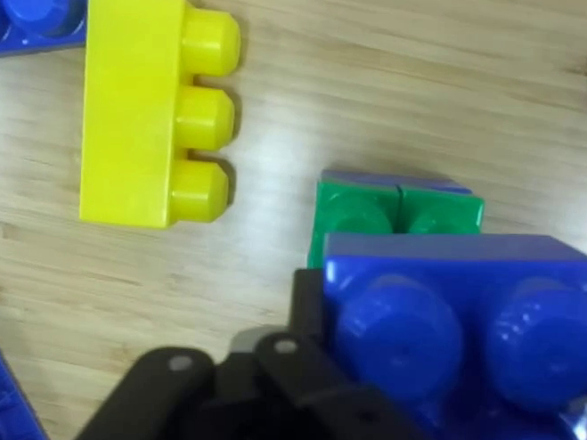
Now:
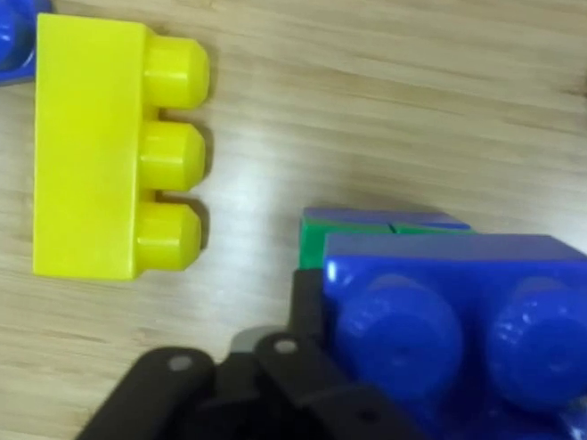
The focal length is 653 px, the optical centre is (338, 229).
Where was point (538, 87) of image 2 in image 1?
[543, 65]
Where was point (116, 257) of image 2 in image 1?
[152, 208]
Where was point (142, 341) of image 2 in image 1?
[172, 286]
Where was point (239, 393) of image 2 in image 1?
on the gripper
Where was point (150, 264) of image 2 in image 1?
[181, 215]
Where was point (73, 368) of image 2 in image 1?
[110, 307]
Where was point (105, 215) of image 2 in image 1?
[144, 170]
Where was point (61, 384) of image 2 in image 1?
[100, 321]
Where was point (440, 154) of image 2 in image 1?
[449, 125]
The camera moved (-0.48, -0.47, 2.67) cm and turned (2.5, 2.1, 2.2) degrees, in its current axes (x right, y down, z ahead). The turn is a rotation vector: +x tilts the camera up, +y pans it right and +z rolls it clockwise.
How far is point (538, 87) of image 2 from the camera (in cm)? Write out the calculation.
Same point in image 1: (543, 65)
Lens distortion: small
Without the rotation = (543, 65) rotated by (-2.5, -2.1, -2.2) degrees = (509, 89)
Shift in x = 509 - 538 = -29 px
Pixels from centre = 509 - 338 = 171 px
Depth = (focal length * move right - pixels from centre * move ahead) / shift = (653 * (-0.48) - 171 * 2.67) / (-29) = (-313.44 - 456.57) / (-29) = -770.01 / (-29) = 26.6 cm
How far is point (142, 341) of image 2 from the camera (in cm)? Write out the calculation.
Same point in image 1: (172, 286)
Lens distortion: small
Without the rotation = (172, 286) rotated by (-2.5, -2.1, -2.2) degrees = (148, 322)
Shift in y = 322 - 341 = -19 px
Pixels from centre = 322 - 229 = 93 px
Depth = (focal length * move down - pixels from centre * move ahead) / shift = (653 * (-0.47) - 93 * 2.67) / (-19) = (-306.91 - 248.31) / (-19) = -555.22 / (-19) = 29.2 cm
